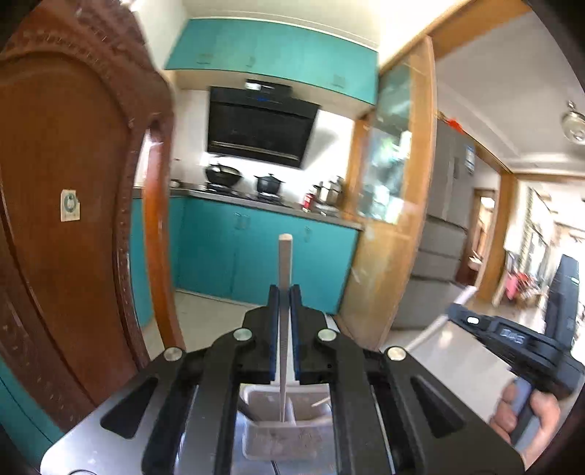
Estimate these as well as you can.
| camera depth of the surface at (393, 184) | 1268 millimetres |
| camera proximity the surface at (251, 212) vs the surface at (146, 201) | The surface at (146, 201) |
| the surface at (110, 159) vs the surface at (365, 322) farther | The surface at (365, 322) |
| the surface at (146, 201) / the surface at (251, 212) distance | 1258 millimetres |
